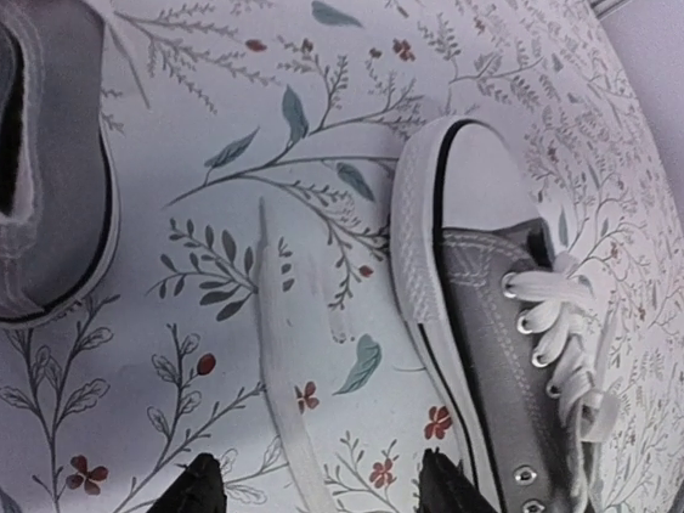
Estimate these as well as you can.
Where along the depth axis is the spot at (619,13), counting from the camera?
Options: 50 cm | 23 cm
50 cm
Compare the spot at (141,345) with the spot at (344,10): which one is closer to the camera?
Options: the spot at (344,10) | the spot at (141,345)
the spot at (141,345)
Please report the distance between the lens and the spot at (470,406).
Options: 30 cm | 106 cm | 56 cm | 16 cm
16 cm
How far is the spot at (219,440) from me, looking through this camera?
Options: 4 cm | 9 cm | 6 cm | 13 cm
13 cm
